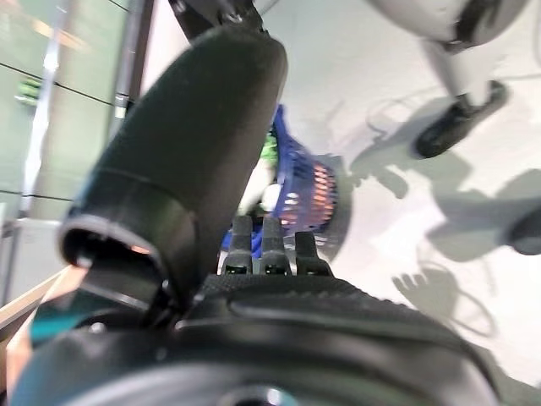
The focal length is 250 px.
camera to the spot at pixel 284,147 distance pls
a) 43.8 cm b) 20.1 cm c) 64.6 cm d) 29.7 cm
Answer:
a
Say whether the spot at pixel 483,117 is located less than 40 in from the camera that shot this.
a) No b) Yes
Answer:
b
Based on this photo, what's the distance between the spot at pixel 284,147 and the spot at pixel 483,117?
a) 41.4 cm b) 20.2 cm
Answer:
a
